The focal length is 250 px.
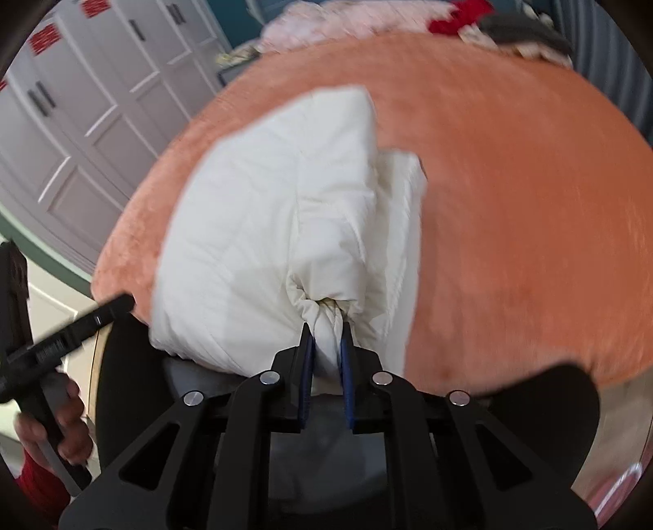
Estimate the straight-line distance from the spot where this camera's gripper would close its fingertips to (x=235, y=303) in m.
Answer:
0.06

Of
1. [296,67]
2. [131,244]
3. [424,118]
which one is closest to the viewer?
[424,118]

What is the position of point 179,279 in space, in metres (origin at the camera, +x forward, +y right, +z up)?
(0.168, -0.112, -0.011)

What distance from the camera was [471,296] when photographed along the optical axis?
212 millimetres

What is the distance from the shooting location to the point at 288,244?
145 mm

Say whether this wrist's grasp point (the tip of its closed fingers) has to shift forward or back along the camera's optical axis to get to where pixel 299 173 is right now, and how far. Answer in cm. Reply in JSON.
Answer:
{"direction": "forward", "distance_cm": 3.2}

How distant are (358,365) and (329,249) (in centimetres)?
5.9

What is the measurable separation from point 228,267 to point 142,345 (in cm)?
26.9

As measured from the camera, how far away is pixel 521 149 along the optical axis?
281 mm

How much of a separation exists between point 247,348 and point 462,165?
1.115 feet

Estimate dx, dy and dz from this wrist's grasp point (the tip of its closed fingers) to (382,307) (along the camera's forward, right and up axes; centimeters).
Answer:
(1.0, 3.0, 1.2)

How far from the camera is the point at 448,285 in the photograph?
0.23 metres

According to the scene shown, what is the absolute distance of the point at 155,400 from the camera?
234mm

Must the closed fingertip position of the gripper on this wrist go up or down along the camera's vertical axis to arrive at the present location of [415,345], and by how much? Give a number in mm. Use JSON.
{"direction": "down", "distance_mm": 37}

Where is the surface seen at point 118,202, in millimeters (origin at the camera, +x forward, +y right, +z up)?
(931, -1067, 320)

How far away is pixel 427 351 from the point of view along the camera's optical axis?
0.671 ft

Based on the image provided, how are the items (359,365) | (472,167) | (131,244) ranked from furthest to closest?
1. (131,244)
2. (472,167)
3. (359,365)

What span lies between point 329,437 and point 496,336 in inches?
7.22

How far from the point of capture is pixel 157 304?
0.18 metres

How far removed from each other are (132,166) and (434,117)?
1.41 meters

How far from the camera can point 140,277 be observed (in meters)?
0.36

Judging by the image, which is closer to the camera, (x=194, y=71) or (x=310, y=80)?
(x=310, y=80)

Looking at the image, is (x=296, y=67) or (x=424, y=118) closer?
(x=424, y=118)

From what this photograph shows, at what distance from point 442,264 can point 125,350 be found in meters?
0.41

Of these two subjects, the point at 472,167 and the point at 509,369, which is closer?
the point at 509,369

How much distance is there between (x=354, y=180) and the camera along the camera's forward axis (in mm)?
146

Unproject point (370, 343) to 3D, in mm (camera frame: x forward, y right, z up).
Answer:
(132, 24, -43)
